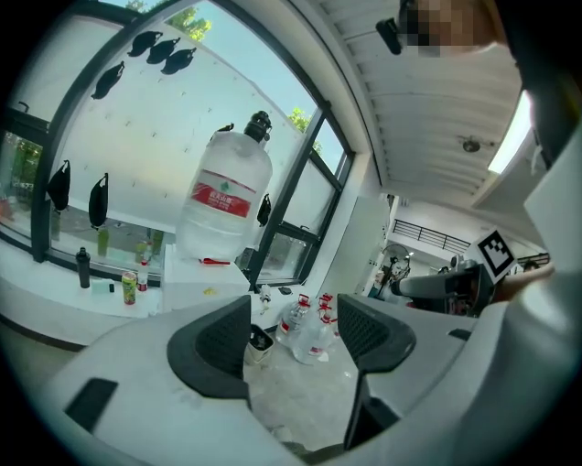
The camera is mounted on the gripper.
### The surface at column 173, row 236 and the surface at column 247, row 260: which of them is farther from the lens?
the surface at column 247, row 260

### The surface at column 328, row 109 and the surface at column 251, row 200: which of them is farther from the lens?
the surface at column 328, row 109

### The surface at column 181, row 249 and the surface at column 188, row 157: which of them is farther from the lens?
the surface at column 188, row 157

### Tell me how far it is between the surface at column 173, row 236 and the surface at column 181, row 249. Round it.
roughly 0.59 m

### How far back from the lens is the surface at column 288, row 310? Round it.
roughly 1.23 m

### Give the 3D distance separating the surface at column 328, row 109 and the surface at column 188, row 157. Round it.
roughly 1.51 m

